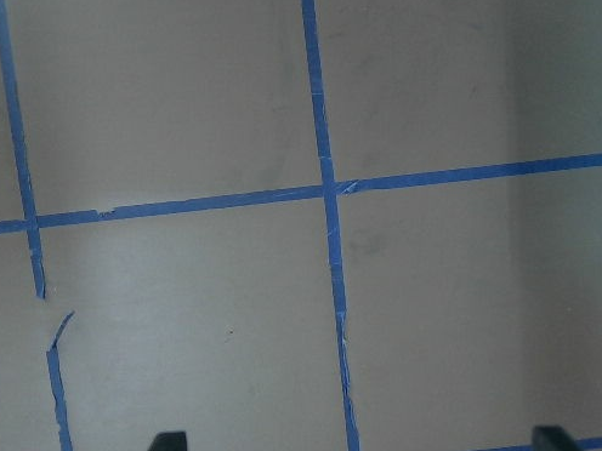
Between point <501, 81> and point <475, 7>, what's the distance in centimetres? Leave out the unit. -> 6.1
What's the distance to point <100, 426> from the camera position in centimetres? Leave out the unit. -> 48.8
Tell me the distance from the camera to point <431, 187>. Report lengths in centimetres. Leave out the unit. -> 45.9
Less than 21 centimetres from the camera: is that where point <501, 81> is? -> no
